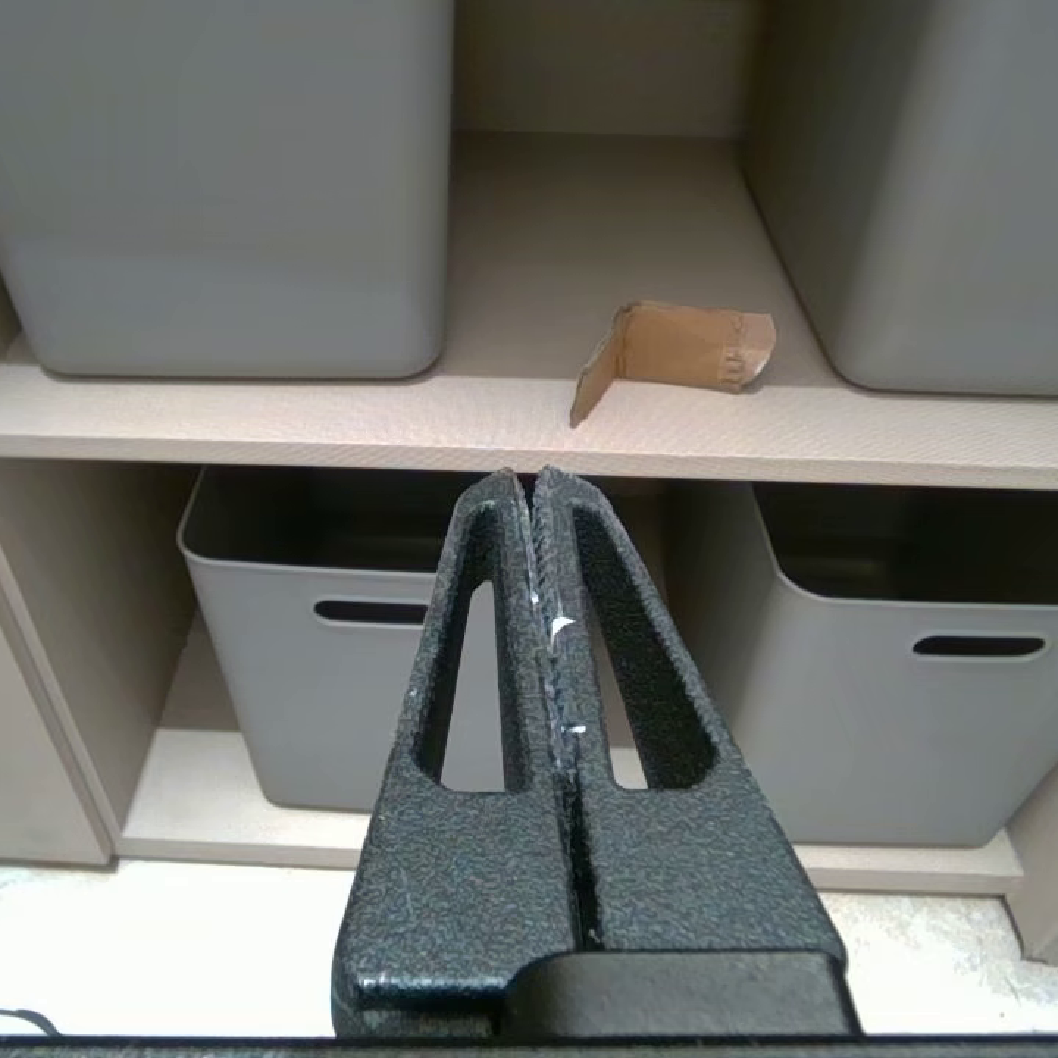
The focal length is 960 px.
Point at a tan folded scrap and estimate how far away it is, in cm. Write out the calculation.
Location: (675, 354)
Opposite edges: (582, 369), (775, 329)
Size in the image = √((775 − 582)² + (369 − 329)²) = 197 px
Real size ≈ 10.9 cm
Depth = focal length × real size ÷ size in the image = 960 × 10.9 ÷ 197 = 53.1 cm
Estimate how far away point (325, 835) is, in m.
0.772
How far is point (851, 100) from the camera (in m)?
0.496
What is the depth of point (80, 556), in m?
0.662
